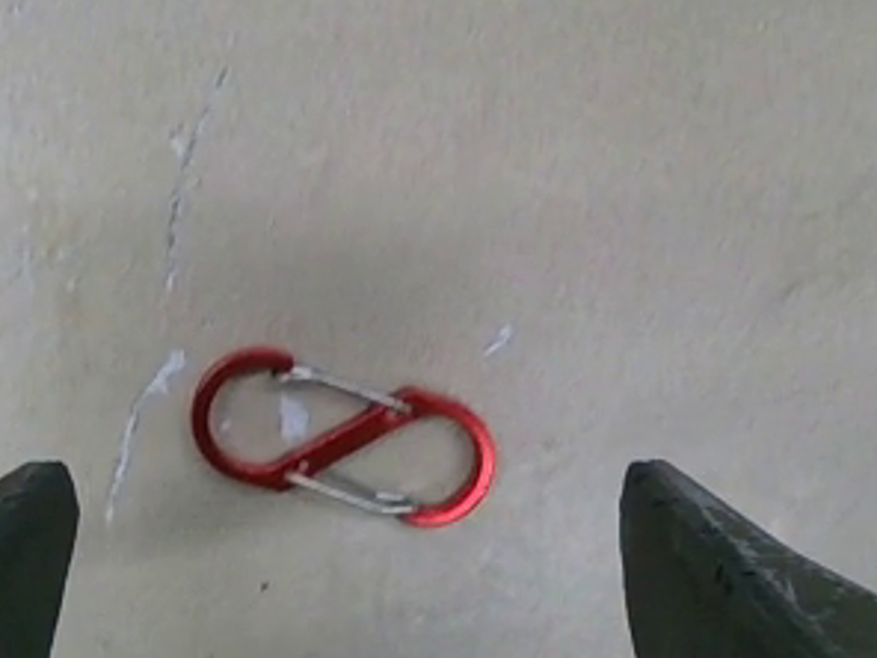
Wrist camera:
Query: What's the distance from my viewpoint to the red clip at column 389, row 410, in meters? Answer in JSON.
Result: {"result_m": 0.19}
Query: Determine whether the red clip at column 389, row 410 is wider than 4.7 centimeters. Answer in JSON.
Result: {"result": false}
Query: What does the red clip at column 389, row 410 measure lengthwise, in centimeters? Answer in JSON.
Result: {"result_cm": 5}
